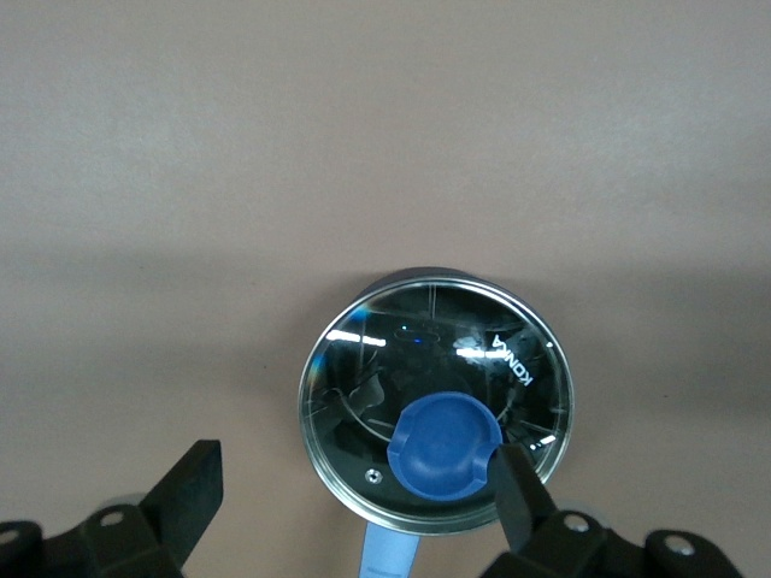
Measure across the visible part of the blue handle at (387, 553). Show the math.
Actual size ≈ 3.5 cm
Opposite edges: (363, 549), (414, 559)
Size in the image = √((414 - 363)² + (559 - 549)²) = 52 px
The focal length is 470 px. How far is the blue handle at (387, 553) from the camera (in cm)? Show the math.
Distance from the camera = focal length × actual size / size in the image = 470 × 3.5 / 52 = 31.6 cm
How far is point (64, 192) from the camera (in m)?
0.356
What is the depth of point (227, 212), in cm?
35.8
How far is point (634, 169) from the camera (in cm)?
35.0
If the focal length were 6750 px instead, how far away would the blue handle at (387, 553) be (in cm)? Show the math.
Distance from the camera = focal length × actual size / size in the image = 6750 × 3.5 / 52 = 454.3 cm
